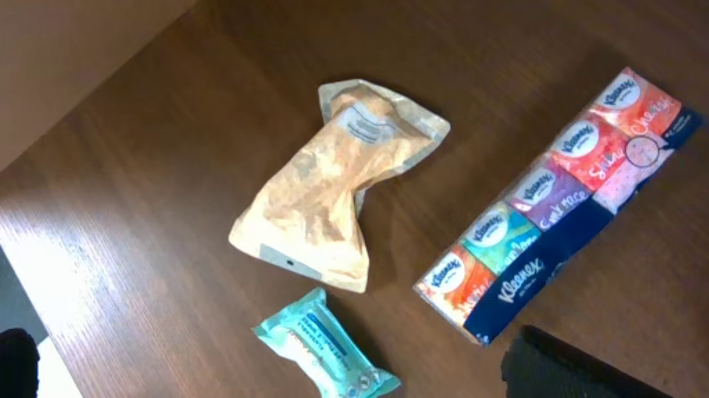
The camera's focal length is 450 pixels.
**Question:** open gripper how much for the tissue pack?
**Answer:** Measured across, the tissue pack comes to 7.2 centimetres.

**Question:** How long is the tissue pack from one end to the other?
**Answer:** Lengthwise, the tissue pack comes in at around 26.3 centimetres.

**Question:** Can you tell how far the tissue pack is from the camera?
**Answer:** In this image, the depth of the tissue pack is roughly 37.4 centimetres.

